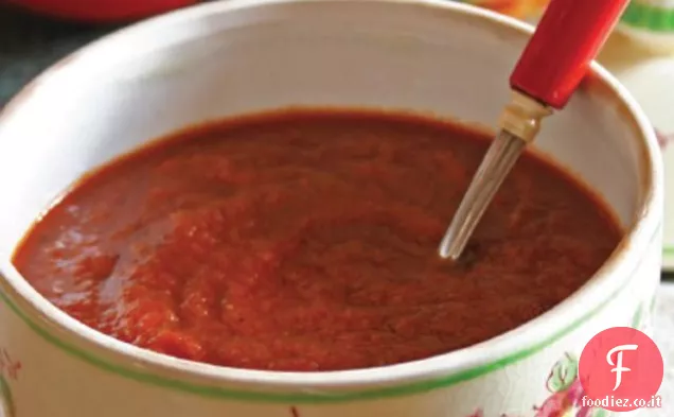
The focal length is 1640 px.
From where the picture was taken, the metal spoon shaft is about 34.3 centimeters away.
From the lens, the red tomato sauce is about 34.5 centimeters away.
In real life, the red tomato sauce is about 12.6 centimeters long.
